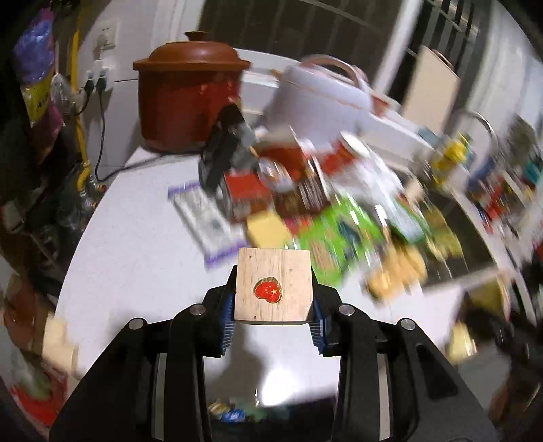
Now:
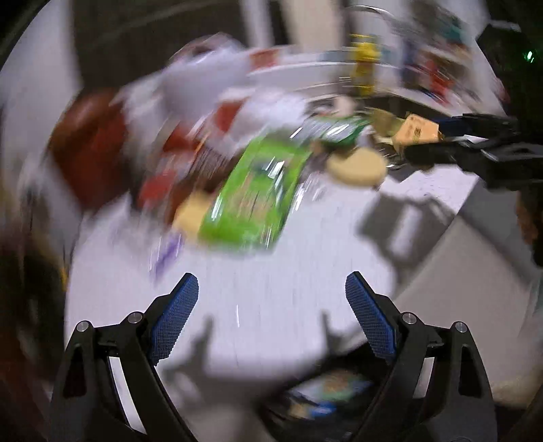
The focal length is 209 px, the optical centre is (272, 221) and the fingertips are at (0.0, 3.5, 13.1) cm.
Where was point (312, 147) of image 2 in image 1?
[384, 231]
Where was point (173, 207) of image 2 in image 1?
[250, 212]
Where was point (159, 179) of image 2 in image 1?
[251, 177]
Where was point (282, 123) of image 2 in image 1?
[372, 194]
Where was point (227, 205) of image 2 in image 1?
[305, 244]
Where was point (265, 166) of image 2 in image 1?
[346, 227]
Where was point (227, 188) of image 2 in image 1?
[312, 228]
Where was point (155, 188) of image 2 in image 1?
[244, 184]
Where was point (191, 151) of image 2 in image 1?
[293, 171]
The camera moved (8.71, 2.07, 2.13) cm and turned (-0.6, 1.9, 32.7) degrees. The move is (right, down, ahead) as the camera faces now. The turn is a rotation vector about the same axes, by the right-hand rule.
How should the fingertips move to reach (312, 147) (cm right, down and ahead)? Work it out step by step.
Same point in image 1: (384, 231)
Lens distortion: too large to triangulate
Depth: about 28.0 cm
Right of the camera: about 5.6 cm
Down from the camera: about -10.4 cm
From the fingertips = (right, down, depth) - fingertips = (5.6, -10.4, 28.0) - (0.0, 3.5, 13.1) = (5.6, -13.9, 14.9) cm
Between the fingers? no
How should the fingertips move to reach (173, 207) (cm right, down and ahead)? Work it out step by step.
Same point in image 1: (250, 212)
Lens distortion: too large to triangulate
Depth: about 23.7 cm
Right of the camera: about -12.2 cm
Down from the camera: about -1.6 cm
From the fingertips = (right, down, depth) - fingertips = (-12.2, -1.6, 23.7) - (0.0, 3.5, 13.1) = (-12.2, -5.1, 10.6) cm
Between the fingers? no
